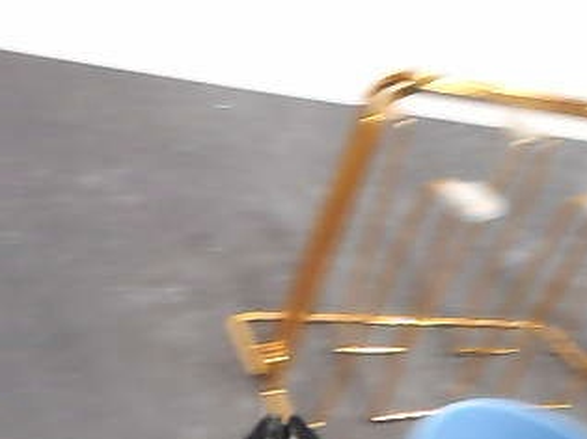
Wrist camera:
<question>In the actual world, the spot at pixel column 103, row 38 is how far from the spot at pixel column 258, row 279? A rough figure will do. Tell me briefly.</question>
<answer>Close to 0.34 m.</answer>
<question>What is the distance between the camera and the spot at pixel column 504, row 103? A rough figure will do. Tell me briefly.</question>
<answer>Roughly 0.37 m.</answer>
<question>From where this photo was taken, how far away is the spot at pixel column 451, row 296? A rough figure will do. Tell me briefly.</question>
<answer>Roughly 0.57 m.</answer>
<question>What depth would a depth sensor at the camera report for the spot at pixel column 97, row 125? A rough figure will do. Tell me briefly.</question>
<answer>Around 0.65 m.</answer>
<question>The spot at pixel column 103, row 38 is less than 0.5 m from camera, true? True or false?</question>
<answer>false</answer>
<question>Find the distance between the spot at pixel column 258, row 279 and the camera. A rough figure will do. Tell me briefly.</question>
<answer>Its depth is about 0.52 m.</answer>
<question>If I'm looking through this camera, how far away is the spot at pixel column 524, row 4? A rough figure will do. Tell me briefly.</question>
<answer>Its depth is about 0.89 m.</answer>
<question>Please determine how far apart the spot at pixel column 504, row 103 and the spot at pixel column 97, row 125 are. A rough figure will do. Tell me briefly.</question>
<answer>I get 0.37 m.</answer>
